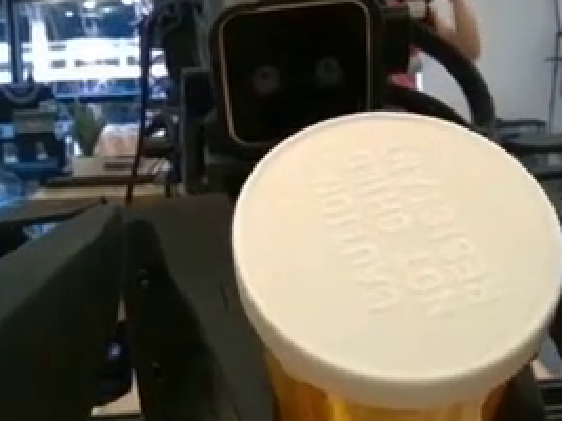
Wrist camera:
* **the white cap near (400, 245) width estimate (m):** 0.040
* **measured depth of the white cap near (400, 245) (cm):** 8.6
